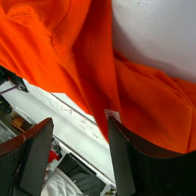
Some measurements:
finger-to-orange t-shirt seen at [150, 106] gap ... 6.4 centimetres.
